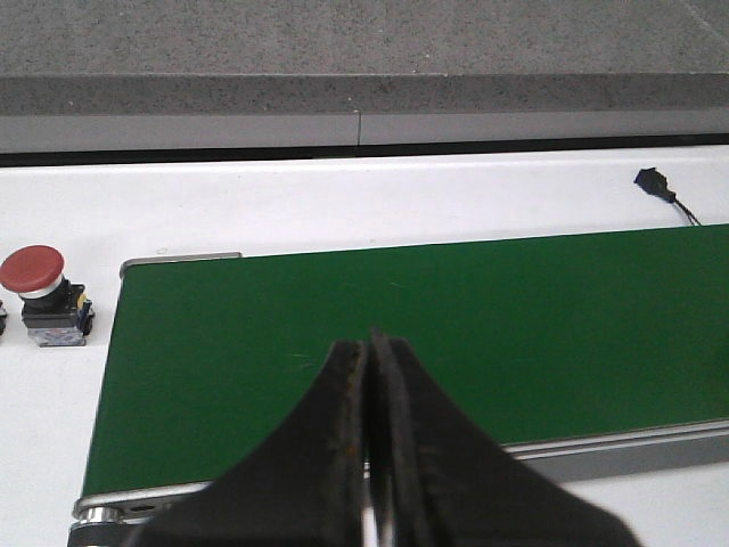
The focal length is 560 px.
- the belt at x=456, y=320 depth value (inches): 14.1
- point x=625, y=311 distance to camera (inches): 14.6
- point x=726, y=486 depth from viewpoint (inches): 14.4
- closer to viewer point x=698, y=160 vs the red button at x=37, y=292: red button at x=37, y=292
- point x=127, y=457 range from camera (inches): 11.5
